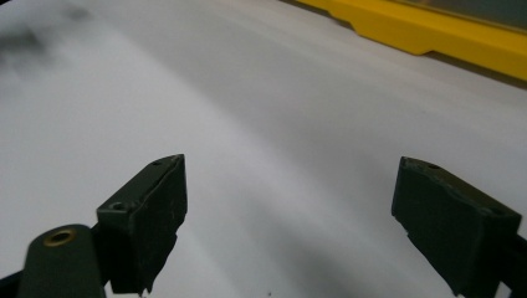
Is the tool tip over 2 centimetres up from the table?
Yes.
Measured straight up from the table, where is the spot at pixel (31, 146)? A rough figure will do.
0 centimetres.
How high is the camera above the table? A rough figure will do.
14 centimetres.
